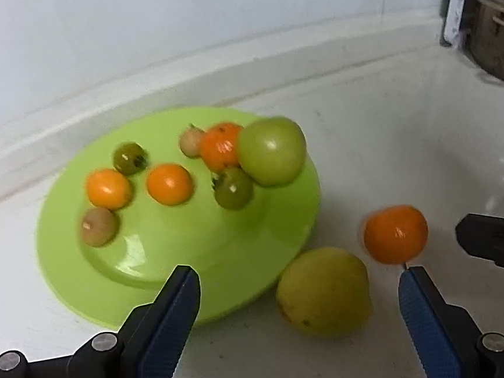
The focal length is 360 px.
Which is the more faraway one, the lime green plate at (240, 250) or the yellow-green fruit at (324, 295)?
Of the lime green plate at (240, 250) and the yellow-green fruit at (324, 295), the more distant from the viewpoint is the lime green plate.
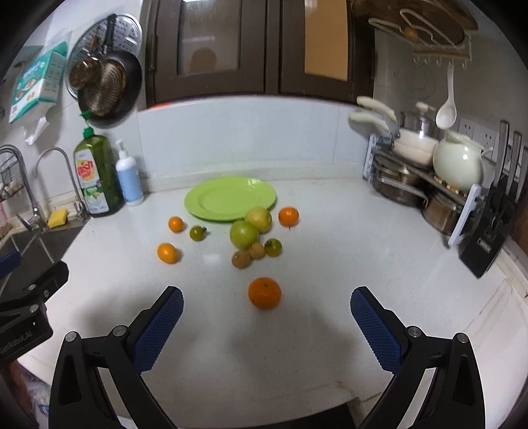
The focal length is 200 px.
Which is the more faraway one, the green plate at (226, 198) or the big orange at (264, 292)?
Of the green plate at (226, 198) and the big orange at (264, 292), the more distant from the viewpoint is the green plate.
